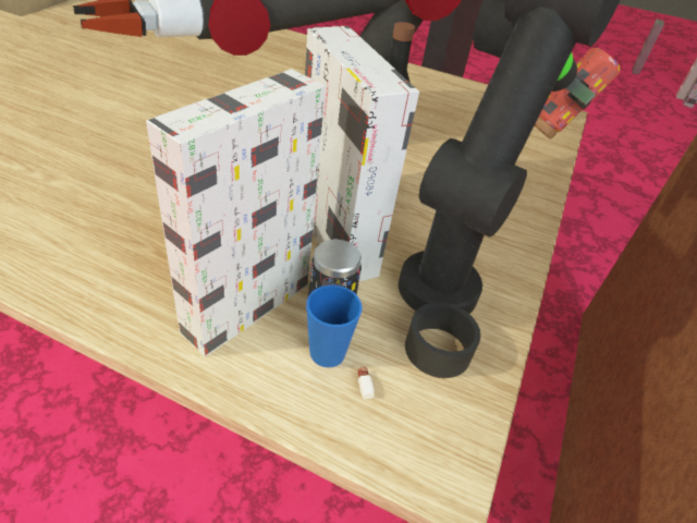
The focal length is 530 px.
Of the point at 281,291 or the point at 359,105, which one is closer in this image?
the point at 359,105

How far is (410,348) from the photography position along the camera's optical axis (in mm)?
710

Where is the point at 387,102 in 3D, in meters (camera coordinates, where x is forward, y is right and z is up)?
(0.613, 0.044, 0.182)

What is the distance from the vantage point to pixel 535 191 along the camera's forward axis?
3.460ft

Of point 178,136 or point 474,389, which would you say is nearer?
point 178,136

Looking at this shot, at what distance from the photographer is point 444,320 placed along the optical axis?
75.0 centimetres

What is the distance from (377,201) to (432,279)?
0.142m

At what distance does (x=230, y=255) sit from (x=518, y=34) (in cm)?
41.3

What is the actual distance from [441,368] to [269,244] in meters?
0.271

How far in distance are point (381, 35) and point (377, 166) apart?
40.4 cm

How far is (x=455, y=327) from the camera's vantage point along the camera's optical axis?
74.7 cm

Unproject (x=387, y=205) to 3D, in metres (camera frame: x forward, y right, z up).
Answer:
(0.728, 0.052, 0.076)

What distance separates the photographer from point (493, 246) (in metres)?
0.915

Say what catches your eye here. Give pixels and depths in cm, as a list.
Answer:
- box (239,202): 57.2 cm
- plug (365,382): 66.6 cm
- cup (332,312): 69.4 cm

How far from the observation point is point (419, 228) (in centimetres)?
92.9

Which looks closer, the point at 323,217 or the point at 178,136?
the point at 178,136

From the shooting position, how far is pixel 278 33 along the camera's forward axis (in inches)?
59.23

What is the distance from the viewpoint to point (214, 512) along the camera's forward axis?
1.144 meters
